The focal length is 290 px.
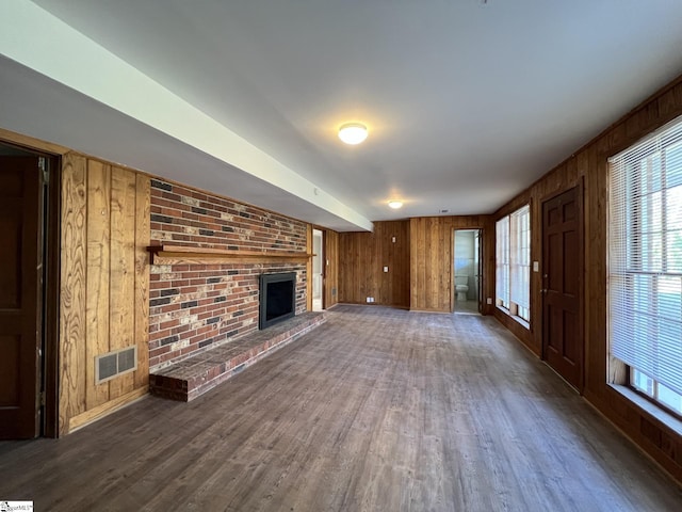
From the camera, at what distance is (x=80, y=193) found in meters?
2.19

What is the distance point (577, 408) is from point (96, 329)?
4.09m

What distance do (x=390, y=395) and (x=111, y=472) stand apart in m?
2.11

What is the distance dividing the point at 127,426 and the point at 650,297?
3.92 metres

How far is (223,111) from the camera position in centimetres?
200

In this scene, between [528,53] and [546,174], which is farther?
[546,174]

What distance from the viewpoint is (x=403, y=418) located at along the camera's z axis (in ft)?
7.64

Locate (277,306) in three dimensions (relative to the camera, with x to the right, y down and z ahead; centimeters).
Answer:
(-109, 87, 490)

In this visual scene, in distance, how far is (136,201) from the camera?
2.59 m

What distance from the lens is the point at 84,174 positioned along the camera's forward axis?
87.0 inches

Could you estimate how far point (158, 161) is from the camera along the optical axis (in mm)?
2283

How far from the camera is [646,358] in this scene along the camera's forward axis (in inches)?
78.0

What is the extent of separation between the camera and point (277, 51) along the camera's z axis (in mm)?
1437

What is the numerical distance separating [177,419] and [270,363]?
131 cm

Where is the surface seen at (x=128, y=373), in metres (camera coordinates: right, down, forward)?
(-1.87, 1.04, 2.52)

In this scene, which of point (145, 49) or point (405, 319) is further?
point (405, 319)

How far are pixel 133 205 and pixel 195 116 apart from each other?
1.16 m

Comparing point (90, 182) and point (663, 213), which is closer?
point (663, 213)

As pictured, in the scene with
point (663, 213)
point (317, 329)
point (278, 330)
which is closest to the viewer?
point (663, 213)

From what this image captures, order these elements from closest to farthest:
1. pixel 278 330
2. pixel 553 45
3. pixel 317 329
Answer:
1. pixel 553 45
2. pixel 278 330
3. pixel 317 329

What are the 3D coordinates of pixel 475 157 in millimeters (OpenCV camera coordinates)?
(1370, -1002, 2910)

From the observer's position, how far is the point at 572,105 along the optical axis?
6.41 ft

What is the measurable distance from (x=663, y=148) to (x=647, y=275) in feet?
2.78
